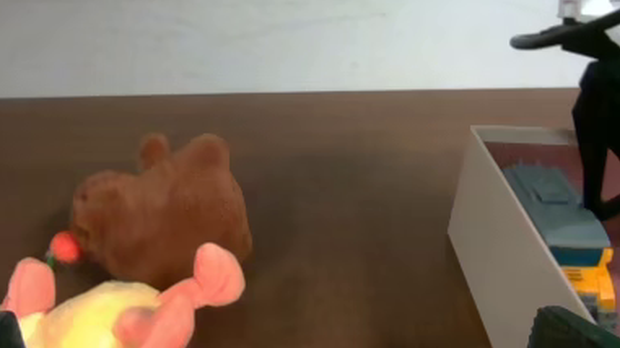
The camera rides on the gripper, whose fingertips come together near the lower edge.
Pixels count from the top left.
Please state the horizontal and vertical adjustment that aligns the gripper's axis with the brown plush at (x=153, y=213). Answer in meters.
The in-plane displacement from the gripper axis to the brown plush at (x=153, y=213) amounts to 0.08 meters to the left and 0.10 meters down.

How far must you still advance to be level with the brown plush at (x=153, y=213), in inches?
For the fingertips to be even with the brown plush at (x=153, y=213), the arm must advance 8 inches.

